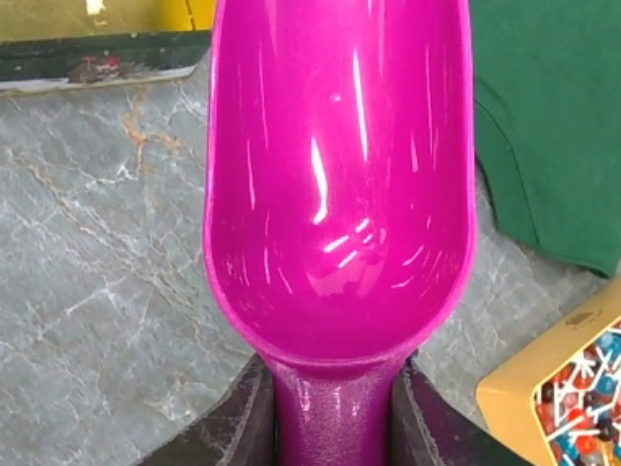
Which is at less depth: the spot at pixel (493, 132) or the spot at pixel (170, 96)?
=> Of the spot at pixel (170, 96) and the spot at pixel (493, 132), the one nearer the lens is the spot at pixel (170, 96).
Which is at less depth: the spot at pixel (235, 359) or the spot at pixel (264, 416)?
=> Of the spot at pixel (264, 416) and the spot at pixel (235, 359), the one nearer the lens is the spot at pixel (264, 416).
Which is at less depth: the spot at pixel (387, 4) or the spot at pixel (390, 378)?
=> Of the spot at pixel (390, 378) and the spot at pixel (387, 4), the one nearer the lens is the spot at pixel (390, 378).
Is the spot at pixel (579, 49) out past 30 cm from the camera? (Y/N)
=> Y
